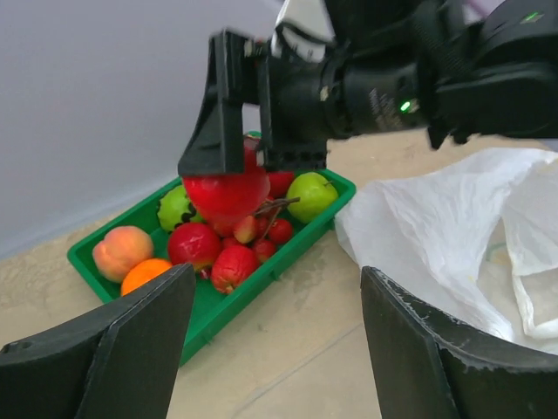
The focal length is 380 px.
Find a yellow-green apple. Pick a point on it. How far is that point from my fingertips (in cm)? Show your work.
Where the fingertips would meet: pixel (276, 274), depth: about 14.8 cm
Yellow-green apple: pixel (310, 195), depth: about 56.0 cm
Ahead = object depth - fingertip depth = 56.0 - 14.8 = 41.2 cm
Right of the fingertips: about 3.0 cm
Down from the fingertips: about -5.0 cm
Total distance = sqrt(ahead^2 + right^2 + down^2) = sqrt(41.2^2 + 3.0^2 + (-5.0)^2) = 41.6 cm
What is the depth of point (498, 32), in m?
0.19
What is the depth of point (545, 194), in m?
0.46
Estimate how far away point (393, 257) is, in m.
0.45
